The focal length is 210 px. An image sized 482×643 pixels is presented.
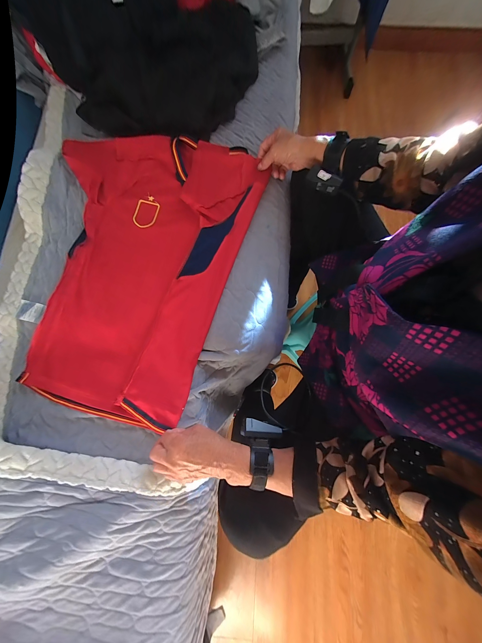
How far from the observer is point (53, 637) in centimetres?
35.6

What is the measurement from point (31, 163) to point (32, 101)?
0.298 m

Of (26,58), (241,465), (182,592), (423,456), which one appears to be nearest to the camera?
(423,456)

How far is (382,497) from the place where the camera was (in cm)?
25.6

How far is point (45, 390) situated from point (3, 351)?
132 millimetres

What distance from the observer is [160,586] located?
1.232 ft

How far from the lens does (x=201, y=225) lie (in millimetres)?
472

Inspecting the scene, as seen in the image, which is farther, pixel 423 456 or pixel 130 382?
pixel 130 382

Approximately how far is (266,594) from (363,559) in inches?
13.83

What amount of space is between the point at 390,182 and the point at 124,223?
1.727 ft

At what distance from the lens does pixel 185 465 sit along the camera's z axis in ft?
1.053

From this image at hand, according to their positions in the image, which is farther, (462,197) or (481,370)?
(462,197)

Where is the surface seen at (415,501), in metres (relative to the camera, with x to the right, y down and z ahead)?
(0.156, 0.162, 0.191)

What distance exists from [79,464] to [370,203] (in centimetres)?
73.9

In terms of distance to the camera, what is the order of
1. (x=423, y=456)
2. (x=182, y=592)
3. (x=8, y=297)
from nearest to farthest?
(x=423, y=456) → (x=182, y=592) → (x=8, y=297)

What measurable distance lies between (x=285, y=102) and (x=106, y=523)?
40.25 inches

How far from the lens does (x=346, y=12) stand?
89.7 centimetres

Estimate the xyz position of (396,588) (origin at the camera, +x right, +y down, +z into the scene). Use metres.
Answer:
(0.535, 0.916, 0.733)

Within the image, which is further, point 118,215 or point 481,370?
point 118,215

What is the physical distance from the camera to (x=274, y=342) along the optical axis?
46.4 centimetres

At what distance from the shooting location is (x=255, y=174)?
0.489 meters

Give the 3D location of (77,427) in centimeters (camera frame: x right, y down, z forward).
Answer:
(-32.2, 20.9, 42.0)

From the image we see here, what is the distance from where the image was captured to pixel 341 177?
1.309 ft
